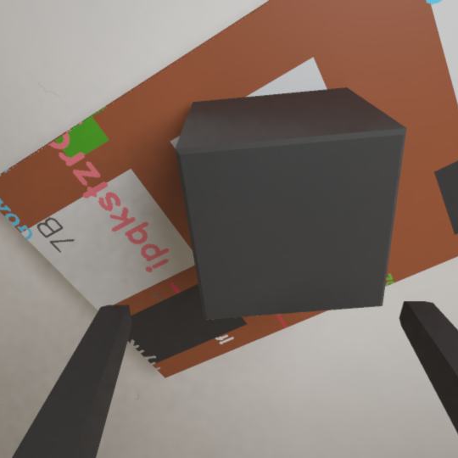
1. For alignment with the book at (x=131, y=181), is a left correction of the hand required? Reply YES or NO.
YES
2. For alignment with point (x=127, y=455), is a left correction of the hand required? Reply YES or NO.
YES
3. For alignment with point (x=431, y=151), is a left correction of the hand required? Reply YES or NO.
NO
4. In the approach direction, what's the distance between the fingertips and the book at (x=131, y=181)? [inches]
3.4 in
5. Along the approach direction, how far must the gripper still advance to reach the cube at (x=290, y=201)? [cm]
2.5 cm
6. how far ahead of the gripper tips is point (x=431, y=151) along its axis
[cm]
8.5 cm
